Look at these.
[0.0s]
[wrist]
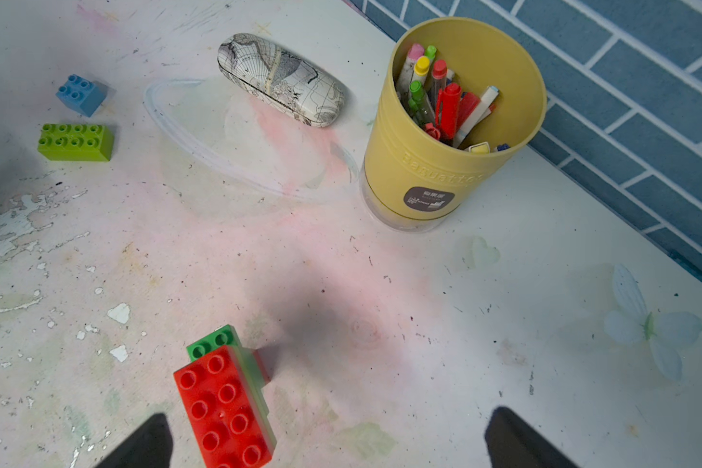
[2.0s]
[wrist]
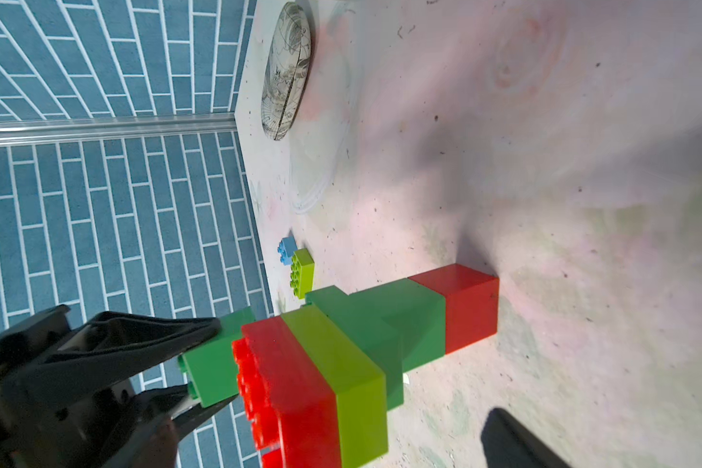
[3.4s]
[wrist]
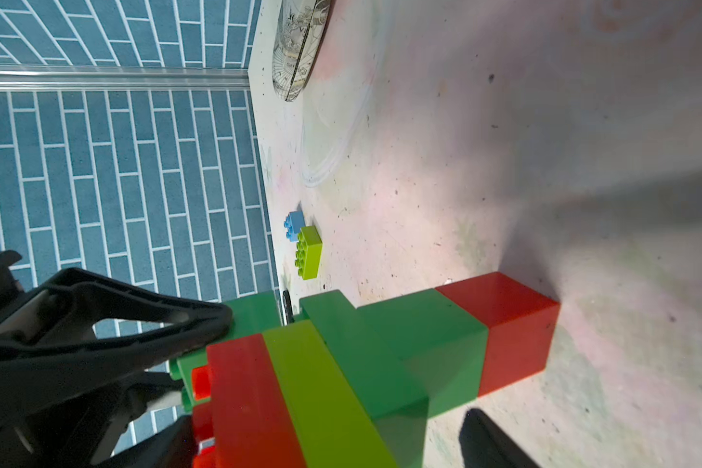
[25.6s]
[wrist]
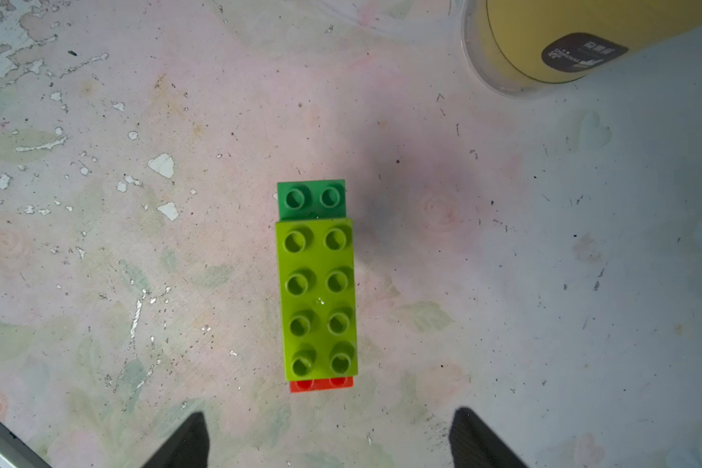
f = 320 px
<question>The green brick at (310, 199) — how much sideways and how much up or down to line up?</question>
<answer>7 millimetres left; 34 millimetres up</answer>
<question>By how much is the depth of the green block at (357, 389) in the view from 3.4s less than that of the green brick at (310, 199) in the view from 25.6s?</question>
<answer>62 millimetres</answer>
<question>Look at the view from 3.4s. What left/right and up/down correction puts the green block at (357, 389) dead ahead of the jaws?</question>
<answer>9 millimetres right; 11 millimetres up</answer>
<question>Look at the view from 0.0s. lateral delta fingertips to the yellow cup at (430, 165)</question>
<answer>78 millimetres right</answer>
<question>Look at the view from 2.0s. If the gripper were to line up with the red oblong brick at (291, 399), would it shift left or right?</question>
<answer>Left</answer>
